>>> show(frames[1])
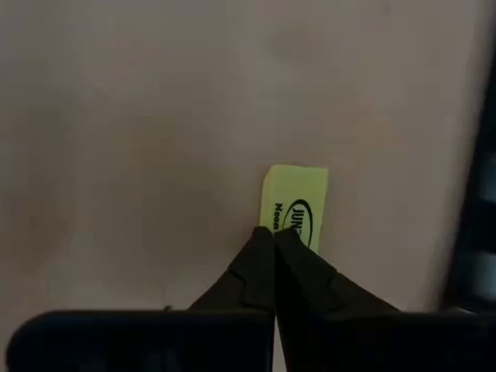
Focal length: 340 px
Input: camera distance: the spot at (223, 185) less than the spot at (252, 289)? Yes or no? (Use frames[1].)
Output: no
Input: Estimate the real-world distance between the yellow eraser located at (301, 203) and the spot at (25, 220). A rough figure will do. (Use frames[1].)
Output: The distance is about 87 mm.
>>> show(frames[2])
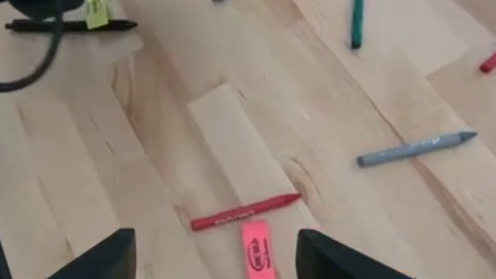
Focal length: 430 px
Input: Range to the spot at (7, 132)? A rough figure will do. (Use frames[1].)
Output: The depth is 87 mm.
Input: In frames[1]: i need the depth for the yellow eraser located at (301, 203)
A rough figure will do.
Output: That's 122 mm.
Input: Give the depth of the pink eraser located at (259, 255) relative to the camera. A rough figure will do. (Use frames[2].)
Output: Somewhere near 322 mm.
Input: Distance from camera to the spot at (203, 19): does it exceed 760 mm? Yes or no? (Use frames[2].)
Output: no
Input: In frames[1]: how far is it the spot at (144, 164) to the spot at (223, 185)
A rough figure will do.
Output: Around 27 mm, point to point.
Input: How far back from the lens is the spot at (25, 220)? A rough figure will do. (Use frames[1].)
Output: Approximately 92 mm.
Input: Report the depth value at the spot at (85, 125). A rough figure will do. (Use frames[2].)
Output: It's about 380 mm away.
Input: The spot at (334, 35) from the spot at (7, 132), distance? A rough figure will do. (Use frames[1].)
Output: Looks like 107 mm.
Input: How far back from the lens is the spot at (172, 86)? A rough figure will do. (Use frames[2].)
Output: Its depth is about 390 mm.
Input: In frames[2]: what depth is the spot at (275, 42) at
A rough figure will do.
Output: Its depth is about 402 mm.
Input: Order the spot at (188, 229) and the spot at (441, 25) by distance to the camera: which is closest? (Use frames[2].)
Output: Should be the spot at (188, 229).
